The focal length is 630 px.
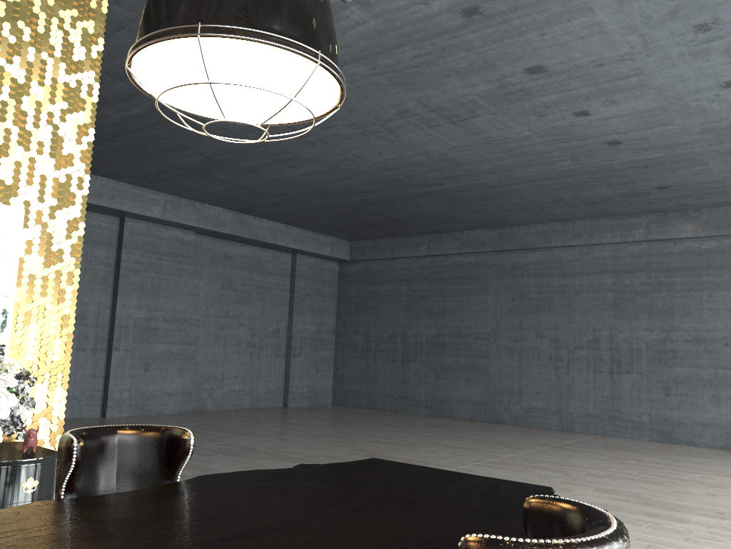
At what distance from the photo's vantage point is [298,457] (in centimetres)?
841

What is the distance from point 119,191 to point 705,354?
11.1 m

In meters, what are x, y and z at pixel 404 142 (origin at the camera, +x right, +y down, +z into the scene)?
(0.54, -1.74, 8.80)

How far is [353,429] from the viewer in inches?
459

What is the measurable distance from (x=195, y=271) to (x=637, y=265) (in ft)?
30.0

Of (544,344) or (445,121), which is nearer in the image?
(445,121)

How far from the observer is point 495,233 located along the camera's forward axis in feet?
46.9

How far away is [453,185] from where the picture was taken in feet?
35.8

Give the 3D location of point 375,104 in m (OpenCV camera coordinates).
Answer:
(0.12, -1.94, 7.48)

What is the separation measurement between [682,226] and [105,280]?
11.0 metres

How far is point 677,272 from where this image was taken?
12002mm

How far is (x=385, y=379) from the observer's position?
15826mm

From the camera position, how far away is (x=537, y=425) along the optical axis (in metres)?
13.3

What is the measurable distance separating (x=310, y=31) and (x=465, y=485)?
1.79 metres

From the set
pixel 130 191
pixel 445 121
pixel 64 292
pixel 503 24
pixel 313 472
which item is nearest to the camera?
pixel 313 472

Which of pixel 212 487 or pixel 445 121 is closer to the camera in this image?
pixel 212 487

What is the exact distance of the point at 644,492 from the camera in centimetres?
717

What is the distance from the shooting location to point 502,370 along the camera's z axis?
45.7 ft

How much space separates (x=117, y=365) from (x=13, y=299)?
8.22 meters

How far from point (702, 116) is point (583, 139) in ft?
4.67

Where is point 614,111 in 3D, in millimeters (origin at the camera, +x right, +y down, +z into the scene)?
(2908, -1823, 7399)

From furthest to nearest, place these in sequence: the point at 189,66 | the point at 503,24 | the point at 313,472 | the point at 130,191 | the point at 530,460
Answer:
the point at 130,191 → the point at 530,460 → the point at 503,24 → the point at 313,472 → the point at 189,66
